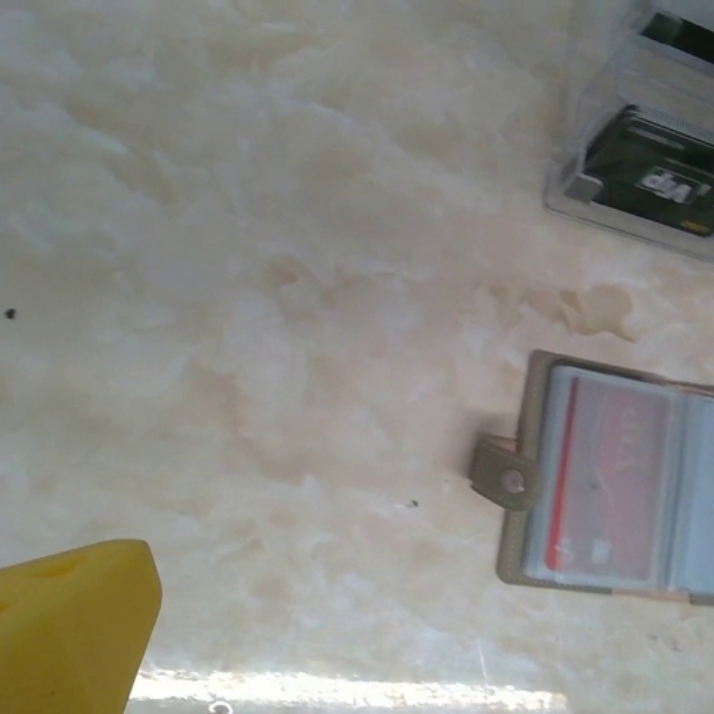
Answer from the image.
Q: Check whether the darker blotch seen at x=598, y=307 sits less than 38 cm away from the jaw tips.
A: Yes.
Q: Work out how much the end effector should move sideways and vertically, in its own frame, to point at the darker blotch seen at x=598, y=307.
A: Right: 7.2 cm, then down: 3.0 cm.
